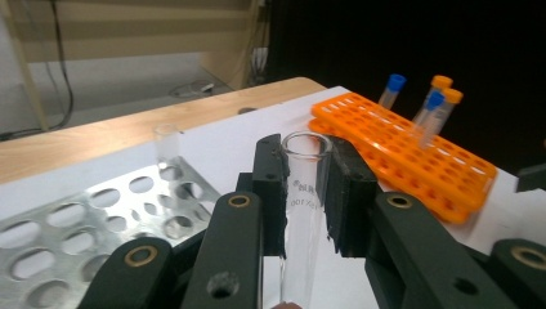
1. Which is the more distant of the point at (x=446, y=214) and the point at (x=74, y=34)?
The point at (x=74, y=34)
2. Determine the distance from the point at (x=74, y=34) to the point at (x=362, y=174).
152.0 centimetres
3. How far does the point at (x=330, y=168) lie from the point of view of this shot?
9.4 centimetres
